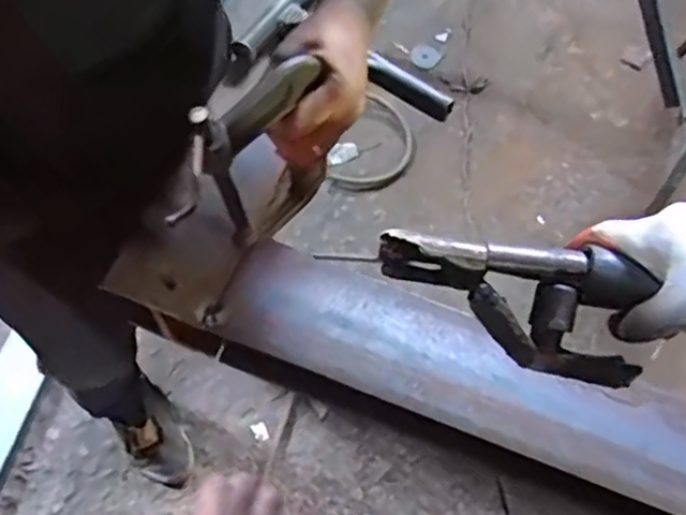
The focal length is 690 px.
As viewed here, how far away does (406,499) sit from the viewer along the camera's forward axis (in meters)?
1.272

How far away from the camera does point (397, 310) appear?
0.613 m

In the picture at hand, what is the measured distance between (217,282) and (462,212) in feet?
3.265

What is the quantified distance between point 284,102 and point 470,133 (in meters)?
1.265

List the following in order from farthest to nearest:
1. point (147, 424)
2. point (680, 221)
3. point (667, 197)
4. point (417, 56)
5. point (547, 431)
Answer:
point (417, 56) > point (667, 197) > point (147, 424) > point (547, 431) > point (680, 221)

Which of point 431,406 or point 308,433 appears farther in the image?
point 308,433

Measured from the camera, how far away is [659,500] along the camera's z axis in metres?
0.558

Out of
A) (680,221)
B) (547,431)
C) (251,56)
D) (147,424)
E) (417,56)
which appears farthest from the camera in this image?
(417,56)

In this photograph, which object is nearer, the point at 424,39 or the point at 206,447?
the point at 206,447

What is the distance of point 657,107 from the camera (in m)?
1.640

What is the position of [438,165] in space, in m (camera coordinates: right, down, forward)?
(0.223, -0.213, 1.596)

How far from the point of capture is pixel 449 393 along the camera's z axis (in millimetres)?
586

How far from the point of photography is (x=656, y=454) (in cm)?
56.8

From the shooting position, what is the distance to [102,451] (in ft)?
4.249

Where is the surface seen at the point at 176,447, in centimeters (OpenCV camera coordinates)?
(-31.0, 35.4, 127.5)

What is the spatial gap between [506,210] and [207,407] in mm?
779

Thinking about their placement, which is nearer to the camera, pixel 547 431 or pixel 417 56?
pixel 547 431

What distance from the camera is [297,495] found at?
51.24 inches

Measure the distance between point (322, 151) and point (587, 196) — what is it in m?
1.237

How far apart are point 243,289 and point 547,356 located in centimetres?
28.1

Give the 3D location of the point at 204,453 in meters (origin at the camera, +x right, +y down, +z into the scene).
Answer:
(-0.263, 0.371, 1.301)

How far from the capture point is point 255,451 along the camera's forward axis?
132.1cm

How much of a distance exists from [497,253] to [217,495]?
0.832 ft
